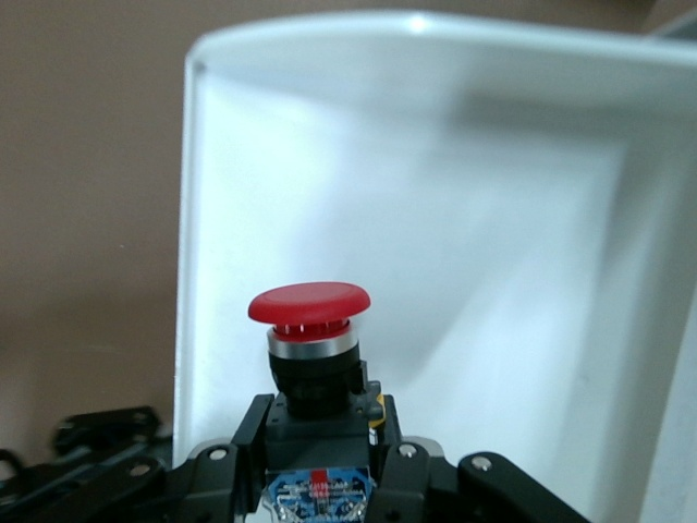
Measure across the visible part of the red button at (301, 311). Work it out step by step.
Physical size ≈ 3.7 cm
Opposite edges: (248, 311), (361, 311)
Size in the image = 361 − 248 = 113 px
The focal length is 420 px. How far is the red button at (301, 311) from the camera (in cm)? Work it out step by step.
Distance from the camera = focal length × physical size ÷ size in the image = 420 × 3.7 ÷ 113 = 13.8 cm
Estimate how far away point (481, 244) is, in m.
0.23
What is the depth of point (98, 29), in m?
0.31
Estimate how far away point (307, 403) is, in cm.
13.5
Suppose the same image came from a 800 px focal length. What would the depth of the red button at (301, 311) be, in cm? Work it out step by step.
Distance from the camera = focal length × physical size ÷ size in the image = 800 × 3.7 ÷ 113 = 26.2 cm
